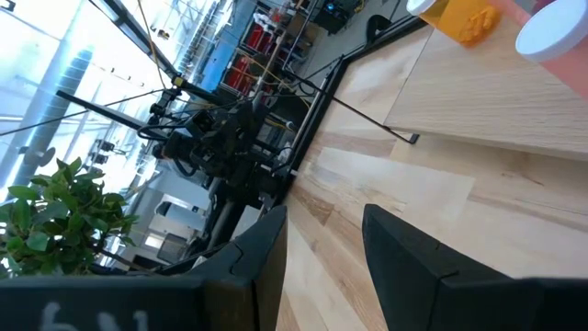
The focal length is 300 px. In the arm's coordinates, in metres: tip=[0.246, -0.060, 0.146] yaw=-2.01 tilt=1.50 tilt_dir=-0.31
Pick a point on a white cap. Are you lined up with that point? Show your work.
White cap: pixel (554, 30)
Spot straight below the gripper: below the image
Gap right in the image ≈ 0.096 m
Gap up in the image ≈ 0.046 m
Image right, in the arm's axes = (cos(yaw), sin(yaw)) = (cos(-2.01), sin(-2.01)) = (-0.425, -0.905)
Image up, in the arm's axes = (-sin(yaw), cos(yaw)) = (0.905, -0.425)
Move = gap right × image right + gap up × image up = 0.096 × (-0.425, -0.905) + 0.046 × (0.905, -0.425) = (0.001, -0.106) m
Target = tip + move = (0.246, -0.060) + (0.001, -0.106) = (0.247, -0.166) m
Distance to move = √(0.001² + (-0.106)²) = 0.106 m
Lined up (within 0.02 m)? 0.106 ≥ 0.02, so no
